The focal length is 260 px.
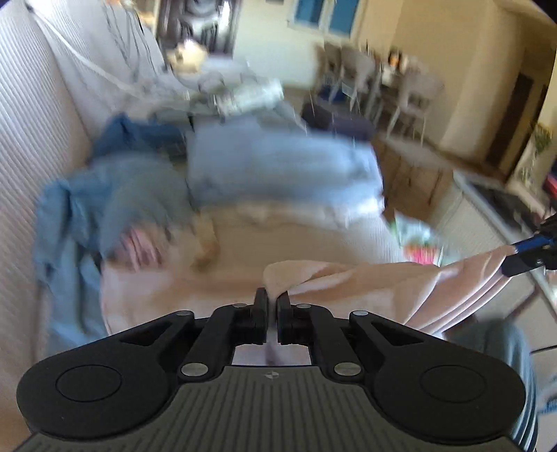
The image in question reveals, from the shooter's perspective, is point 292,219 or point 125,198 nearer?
point 125,198

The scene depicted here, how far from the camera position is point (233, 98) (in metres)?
0.581

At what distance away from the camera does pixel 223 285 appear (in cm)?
30.9

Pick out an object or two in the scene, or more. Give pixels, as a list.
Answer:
- pale pink garment (365, 277)

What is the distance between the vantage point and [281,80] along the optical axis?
3.105m

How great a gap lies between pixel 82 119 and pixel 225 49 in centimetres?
310.7

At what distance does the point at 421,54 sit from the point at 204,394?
3.961 metres

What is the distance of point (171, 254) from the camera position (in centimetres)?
32.0

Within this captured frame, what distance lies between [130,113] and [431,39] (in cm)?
368.1

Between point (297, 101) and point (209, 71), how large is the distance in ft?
5.325

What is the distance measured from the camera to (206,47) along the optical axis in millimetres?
2674

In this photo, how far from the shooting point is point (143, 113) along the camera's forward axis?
0.642 m

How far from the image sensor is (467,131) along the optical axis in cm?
248.6

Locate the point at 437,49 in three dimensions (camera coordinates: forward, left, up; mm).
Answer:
(2170, -2125, 2336)

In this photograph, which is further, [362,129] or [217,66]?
[217,66]

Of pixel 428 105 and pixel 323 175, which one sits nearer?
pixel 323 175

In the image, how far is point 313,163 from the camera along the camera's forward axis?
436 mm

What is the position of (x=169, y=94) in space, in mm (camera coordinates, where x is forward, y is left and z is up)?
(852, 389, 538)
